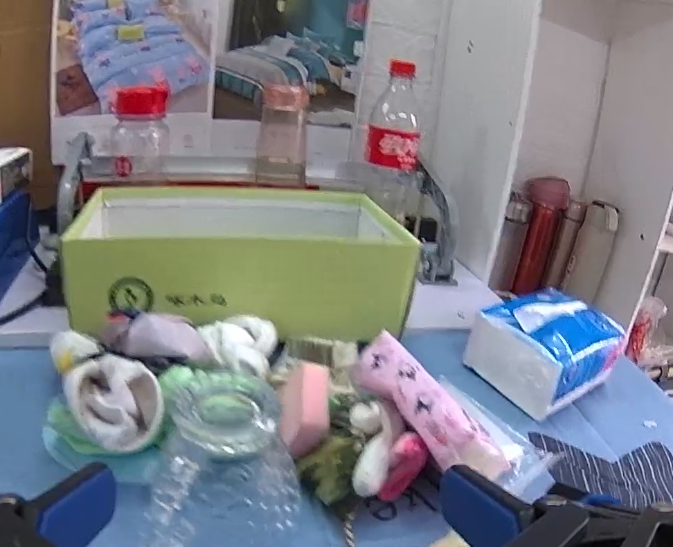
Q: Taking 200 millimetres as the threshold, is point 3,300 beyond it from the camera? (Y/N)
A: Y
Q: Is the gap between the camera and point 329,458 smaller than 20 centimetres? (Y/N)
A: N
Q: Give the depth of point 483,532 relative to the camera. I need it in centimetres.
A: In this image, the depth of point 483,532 is roughly 10.7 centimetres.
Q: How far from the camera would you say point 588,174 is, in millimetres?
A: Along the camera's viewing axis, point 588,174 is 831 millimetres out.
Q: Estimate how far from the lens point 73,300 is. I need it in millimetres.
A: Point 73,300 appears at a camera distance of 353 millimetres.
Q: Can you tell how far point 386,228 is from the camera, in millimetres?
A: In this image, the depth of point 386,228 is roughly 469 millimetres.
